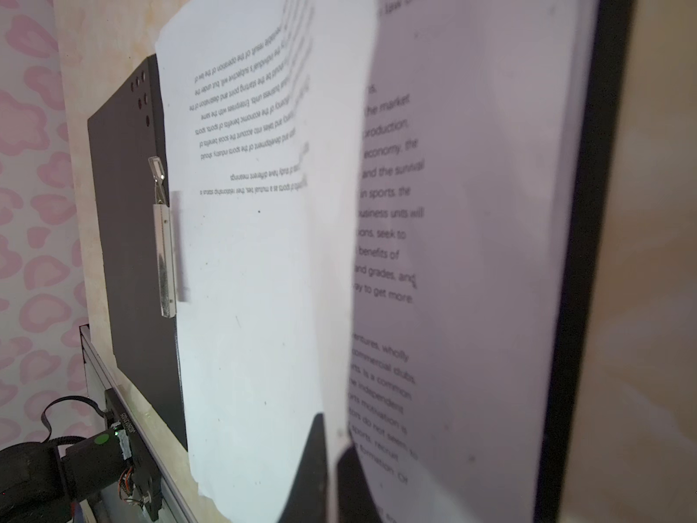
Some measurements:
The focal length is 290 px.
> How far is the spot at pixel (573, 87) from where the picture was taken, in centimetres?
6.9 centimetres
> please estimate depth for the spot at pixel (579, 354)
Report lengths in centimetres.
7.7 centimetres
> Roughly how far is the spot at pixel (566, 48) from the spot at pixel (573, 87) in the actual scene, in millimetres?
8 millimetres
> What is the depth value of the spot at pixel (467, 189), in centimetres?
8.3 centimetres
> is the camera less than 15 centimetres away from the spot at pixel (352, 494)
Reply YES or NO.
YES
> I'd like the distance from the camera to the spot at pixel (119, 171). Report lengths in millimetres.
281 millimetres
